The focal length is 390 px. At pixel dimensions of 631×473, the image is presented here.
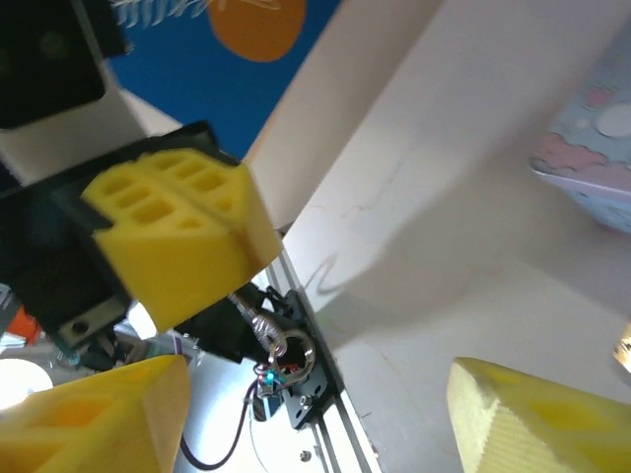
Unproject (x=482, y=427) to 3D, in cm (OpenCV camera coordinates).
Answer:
(3.1, 3.5, 7.0)

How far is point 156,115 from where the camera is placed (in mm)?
627

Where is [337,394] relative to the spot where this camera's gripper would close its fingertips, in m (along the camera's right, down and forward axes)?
(0.023, 0.125, 0.293)

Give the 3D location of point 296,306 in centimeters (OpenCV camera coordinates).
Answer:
(-2.3, 9.5, 52.5)

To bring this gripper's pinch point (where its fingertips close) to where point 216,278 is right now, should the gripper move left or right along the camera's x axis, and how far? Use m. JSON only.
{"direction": "left", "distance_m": 0.027}

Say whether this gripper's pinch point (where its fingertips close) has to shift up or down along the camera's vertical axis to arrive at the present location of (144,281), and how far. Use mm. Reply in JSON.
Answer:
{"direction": "up", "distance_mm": 22}

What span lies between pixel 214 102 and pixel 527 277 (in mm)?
548

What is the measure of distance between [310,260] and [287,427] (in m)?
0.235

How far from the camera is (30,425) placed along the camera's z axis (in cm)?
6.1

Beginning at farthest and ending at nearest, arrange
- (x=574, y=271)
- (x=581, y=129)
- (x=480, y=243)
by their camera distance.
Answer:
(x=480, y=243)
(x=574, y=271)
(x=581, y=129)

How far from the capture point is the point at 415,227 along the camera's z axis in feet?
1.347

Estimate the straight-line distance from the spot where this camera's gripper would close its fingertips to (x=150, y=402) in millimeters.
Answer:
39

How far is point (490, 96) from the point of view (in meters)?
0.409

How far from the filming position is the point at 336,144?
727mm

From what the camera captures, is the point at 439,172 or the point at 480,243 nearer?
the point at 480,243

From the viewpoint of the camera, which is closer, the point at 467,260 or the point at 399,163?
the point at 467,260

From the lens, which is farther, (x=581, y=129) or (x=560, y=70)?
(x=560, y=70)

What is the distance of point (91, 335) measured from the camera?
154 millimetres

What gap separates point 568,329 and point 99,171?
267 mm

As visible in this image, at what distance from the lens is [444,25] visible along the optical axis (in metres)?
0.582

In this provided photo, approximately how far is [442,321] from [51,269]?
279 millimetres

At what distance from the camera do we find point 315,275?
0.547m

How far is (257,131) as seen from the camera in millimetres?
681

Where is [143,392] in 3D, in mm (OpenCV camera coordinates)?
(-32, 29, 72)

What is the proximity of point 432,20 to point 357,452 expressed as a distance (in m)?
0.639

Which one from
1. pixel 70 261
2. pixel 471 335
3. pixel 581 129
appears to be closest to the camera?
pixel 70 261

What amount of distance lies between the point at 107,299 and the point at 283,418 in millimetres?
345
